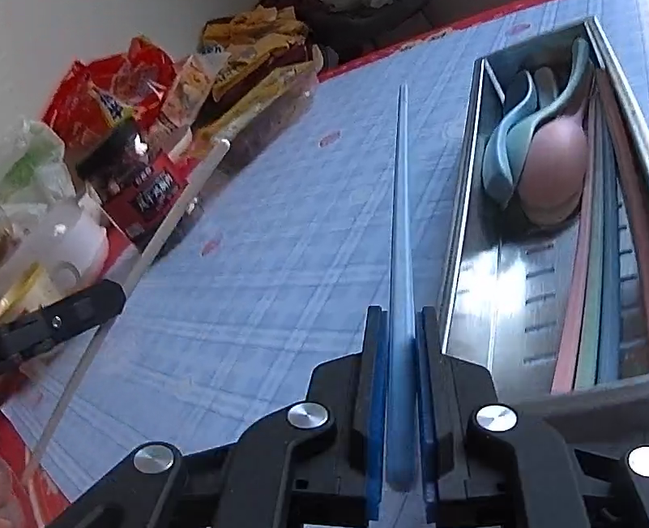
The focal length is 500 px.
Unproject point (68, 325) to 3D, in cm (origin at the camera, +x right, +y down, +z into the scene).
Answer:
(-12.6, 3.4, 22.1)

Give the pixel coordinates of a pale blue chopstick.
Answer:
[399, 221]

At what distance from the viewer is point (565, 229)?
0.23 metres

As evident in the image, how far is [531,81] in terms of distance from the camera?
29.9 cm

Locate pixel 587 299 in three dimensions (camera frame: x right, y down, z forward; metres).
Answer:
(0.107, 0.018, 0.186)

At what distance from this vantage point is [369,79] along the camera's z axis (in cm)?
57.3

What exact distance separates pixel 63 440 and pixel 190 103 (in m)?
0.78

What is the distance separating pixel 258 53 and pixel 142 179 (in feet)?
2.04

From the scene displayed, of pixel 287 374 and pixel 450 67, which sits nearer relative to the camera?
pixel 287 374

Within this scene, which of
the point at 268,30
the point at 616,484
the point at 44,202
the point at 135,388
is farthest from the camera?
the point at 268,30

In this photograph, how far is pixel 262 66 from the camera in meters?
0.96

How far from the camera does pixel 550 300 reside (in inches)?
8.09

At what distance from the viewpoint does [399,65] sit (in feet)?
1.80

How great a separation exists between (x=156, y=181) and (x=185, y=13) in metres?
0.82

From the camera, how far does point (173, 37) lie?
1.09 metres

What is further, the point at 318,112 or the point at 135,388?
the point at 318,112

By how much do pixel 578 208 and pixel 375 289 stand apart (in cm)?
12.2

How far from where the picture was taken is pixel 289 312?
0.32m
